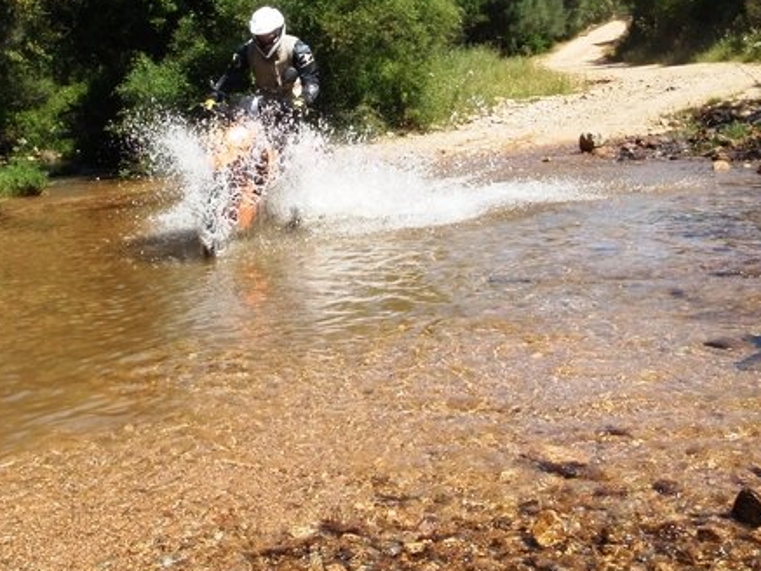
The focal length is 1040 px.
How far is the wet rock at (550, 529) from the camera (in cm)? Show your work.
Opposite edges: (535, 515), (559, 545)
Actual size ~ 11.3 cm
Apparent size = sqrt((559 - 535)**2 + (545 - 515)**2) = 38 px
Depth = focal length * actual size / apparent size = 1040 * 11.3 / 38 = 309.3 cm
